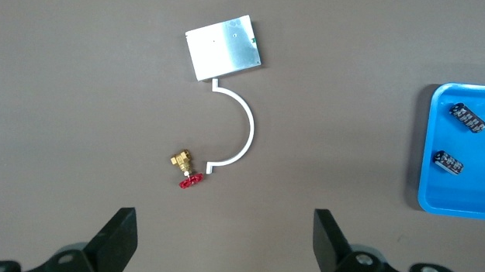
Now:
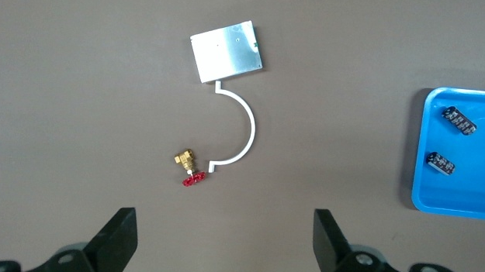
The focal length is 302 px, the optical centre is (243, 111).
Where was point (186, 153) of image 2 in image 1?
[183, 153]
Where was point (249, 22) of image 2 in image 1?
[247, 17]
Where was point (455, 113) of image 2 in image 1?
[463, 110]
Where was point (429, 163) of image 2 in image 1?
[436, 162]
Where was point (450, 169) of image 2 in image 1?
[458, 168]
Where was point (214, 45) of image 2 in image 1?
[210, 41]
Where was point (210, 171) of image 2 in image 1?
[208, 172]
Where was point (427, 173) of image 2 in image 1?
[434, 173]
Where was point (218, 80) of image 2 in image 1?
[215, 78]
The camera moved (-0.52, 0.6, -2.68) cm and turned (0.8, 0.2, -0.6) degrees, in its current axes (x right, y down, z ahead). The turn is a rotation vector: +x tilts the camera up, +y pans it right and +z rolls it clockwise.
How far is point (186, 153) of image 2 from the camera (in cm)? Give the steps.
Same point in image 1: (183, 153)
Lens distortion: small
With the camera's turn undone = (183, 153) rotated by (-0.8, -0.2, 0.6) degrees = (181, 157)
Shift in x = 181 - 186 = -5 px, too small to triangulate
Depth by eye ≈ 65.3 cm
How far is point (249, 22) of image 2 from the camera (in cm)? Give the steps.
Same point in image 1: (247, 17)
Lens distortion: small
With the camera's turn undone = (247, 17) rotated by (-0.8, -0.2, 0.6) degrees = (247, 22)
Shift in x = 247 - 249 = -2 px, too small to triangulate
Depth by eye ≈ 60.9 cm
